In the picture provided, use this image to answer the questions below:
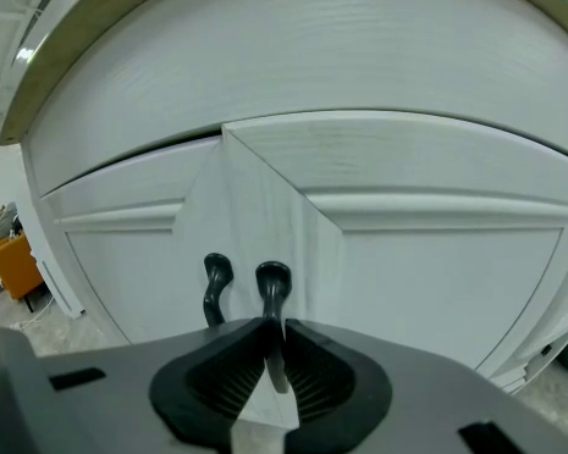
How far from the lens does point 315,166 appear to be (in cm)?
7.5

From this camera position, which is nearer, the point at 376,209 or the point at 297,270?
the point at 376,209

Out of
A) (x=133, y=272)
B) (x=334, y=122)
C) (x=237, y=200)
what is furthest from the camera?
(x=133, y=272)

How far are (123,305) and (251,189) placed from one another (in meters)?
0.212

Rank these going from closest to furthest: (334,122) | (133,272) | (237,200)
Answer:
(334,122), (237,200), (133,272)

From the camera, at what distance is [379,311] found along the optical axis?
3.96 inches

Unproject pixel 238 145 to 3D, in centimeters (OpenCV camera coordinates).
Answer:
(-2.0, -3.6, 7.6)

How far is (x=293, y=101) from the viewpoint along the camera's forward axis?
0.213 feet

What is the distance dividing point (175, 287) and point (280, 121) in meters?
0.133

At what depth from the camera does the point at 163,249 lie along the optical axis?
0.111 metres

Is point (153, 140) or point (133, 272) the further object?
point (133, 272)

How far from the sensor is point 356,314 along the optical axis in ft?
0.341

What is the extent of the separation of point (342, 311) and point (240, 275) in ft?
0.218

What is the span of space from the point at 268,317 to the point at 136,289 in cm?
13.4

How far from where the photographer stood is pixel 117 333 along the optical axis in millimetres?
201

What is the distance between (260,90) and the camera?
65 mm

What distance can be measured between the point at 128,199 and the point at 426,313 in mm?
206

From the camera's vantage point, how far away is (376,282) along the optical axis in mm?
92

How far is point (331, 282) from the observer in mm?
97

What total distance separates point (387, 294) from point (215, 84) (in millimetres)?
136

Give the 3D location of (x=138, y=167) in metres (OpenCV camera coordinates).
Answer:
(-0.084, -0.035, 0.088)

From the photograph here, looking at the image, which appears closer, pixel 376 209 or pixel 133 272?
pixel 376 209

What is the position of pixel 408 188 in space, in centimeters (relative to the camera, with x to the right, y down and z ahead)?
(5.4, -1.7, 7.1)
